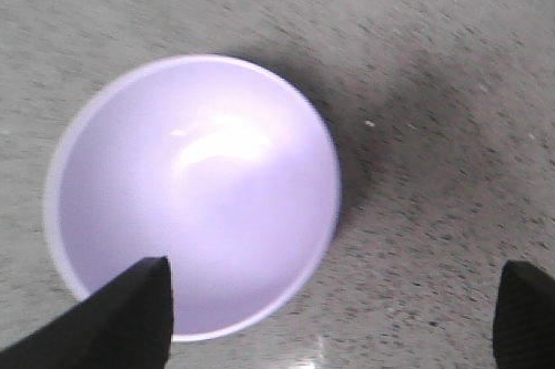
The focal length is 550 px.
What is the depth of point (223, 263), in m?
0.267
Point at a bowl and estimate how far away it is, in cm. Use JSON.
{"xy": [200, 163], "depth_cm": 27.7}
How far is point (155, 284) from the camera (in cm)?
10.1
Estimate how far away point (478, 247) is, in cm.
27.3
